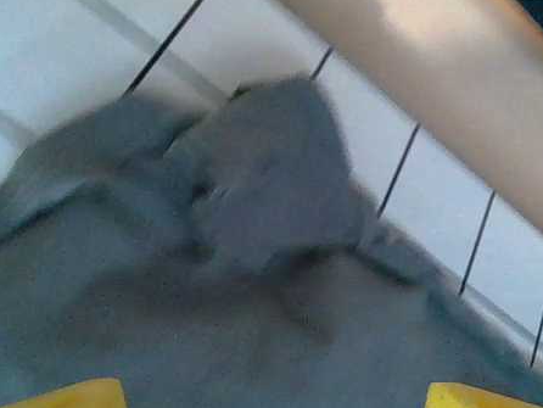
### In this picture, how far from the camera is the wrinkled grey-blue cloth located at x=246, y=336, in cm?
26.6 centimetres

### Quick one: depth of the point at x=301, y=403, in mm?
275 millimetres

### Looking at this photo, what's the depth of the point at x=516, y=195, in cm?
44.8 centimetres

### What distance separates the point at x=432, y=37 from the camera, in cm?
36.2 centimetres

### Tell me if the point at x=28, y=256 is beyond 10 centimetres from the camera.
yes

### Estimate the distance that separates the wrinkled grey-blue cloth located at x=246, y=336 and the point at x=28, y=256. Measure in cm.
12.0 centimetres

